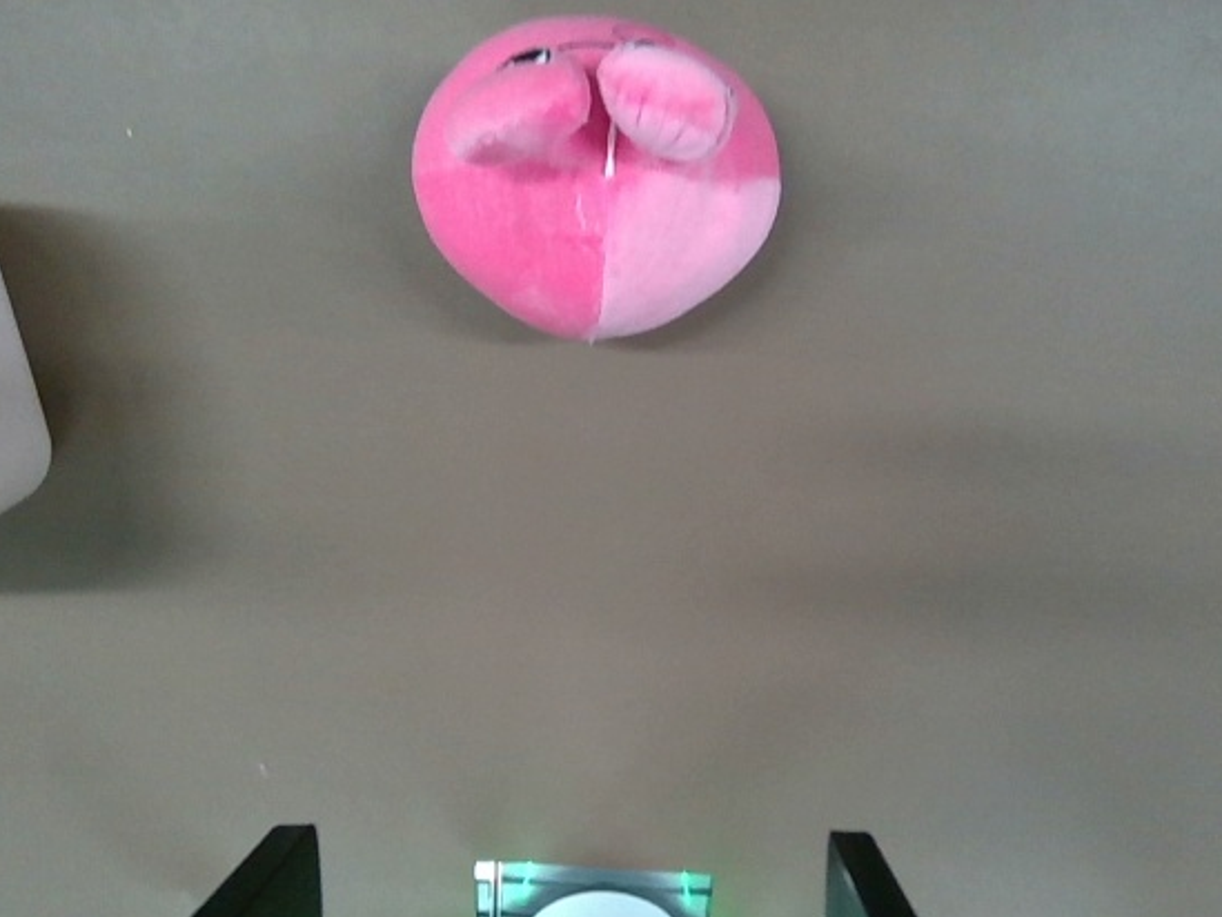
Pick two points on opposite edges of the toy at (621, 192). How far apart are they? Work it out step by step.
Real size ≈ 16.7 cm
Edge pixels: (460, 63), (729, 279)
Size in pixels = √((729 - 460)² + (279 - 63)²) = 345 px
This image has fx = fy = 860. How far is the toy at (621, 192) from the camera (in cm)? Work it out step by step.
Depth = focal length × real size / size in pixels = 860 × 16.7 / 345 = 41.6 cm
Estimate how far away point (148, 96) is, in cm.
49.3
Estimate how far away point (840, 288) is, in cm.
53.3
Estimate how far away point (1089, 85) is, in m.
0.489
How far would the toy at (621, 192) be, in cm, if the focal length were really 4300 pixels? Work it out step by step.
Depth = focal length × real size / size in pixels = 4300 × 16.7 / 345 = 208.1 cm
